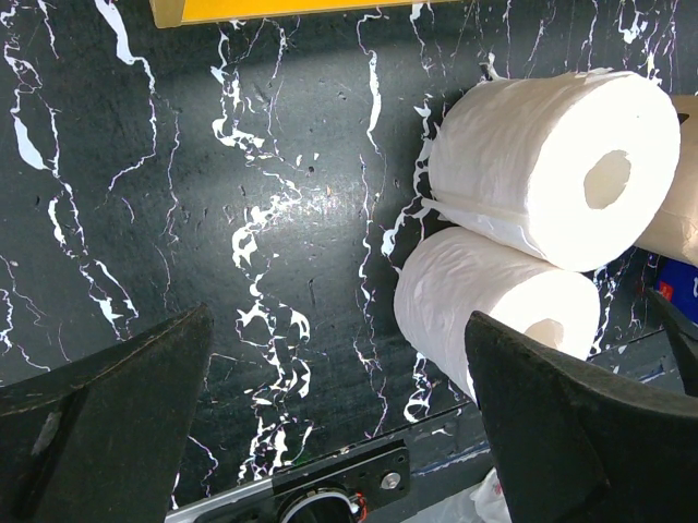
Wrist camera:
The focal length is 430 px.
1. If the cream paper-wrapped roll near (670, 236) and the cream-wrapped roll near (556, 166) swapped places, would the cream paper-wrapped roll near (670, 236) end up farther right in the picture?
(A) yes
(B) no
(B)
2. From the camera's view, would pushing the cream-wrapped roll near (556, 166) on its left side make it slide toward the cream paper-wrapped roll near (670, 236)?
(A) no
(B) yes
(B)
